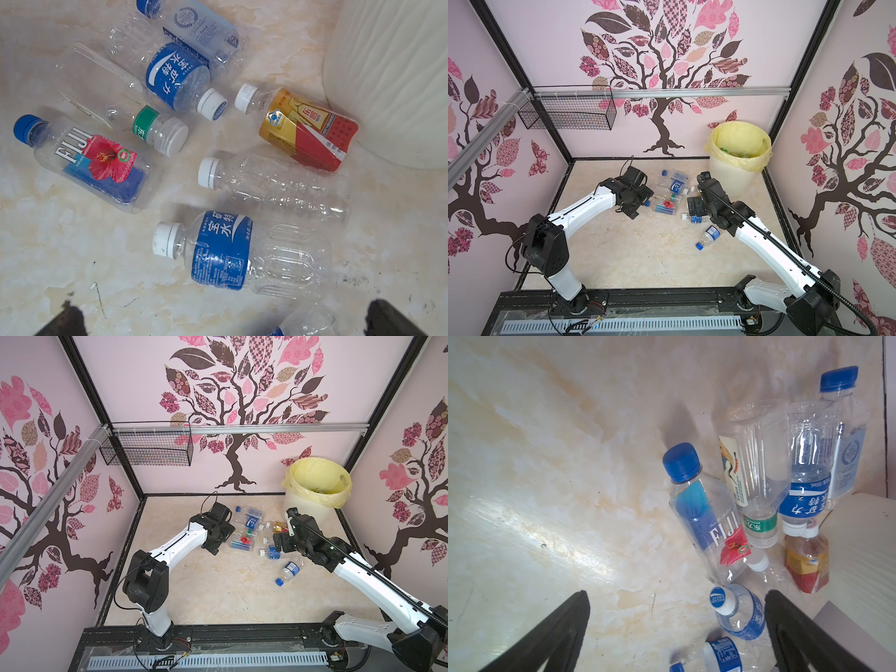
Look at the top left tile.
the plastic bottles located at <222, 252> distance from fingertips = 160 mm
